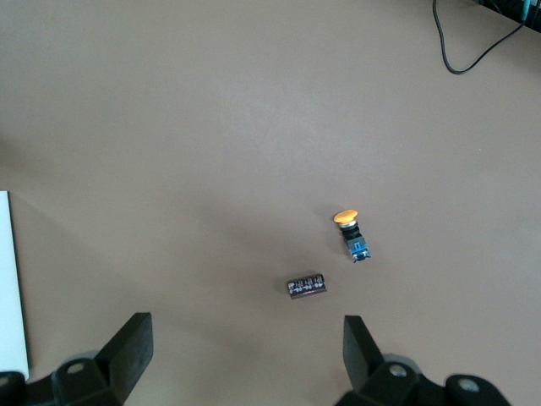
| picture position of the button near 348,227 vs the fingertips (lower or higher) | higher |
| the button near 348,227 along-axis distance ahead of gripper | 35.7 centimetres |
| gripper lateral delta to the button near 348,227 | right: 13.5 centimetres |
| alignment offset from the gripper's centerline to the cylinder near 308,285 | right: 7.3 centimetres and down: 11.8 centimetres |
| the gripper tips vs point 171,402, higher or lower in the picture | higher |
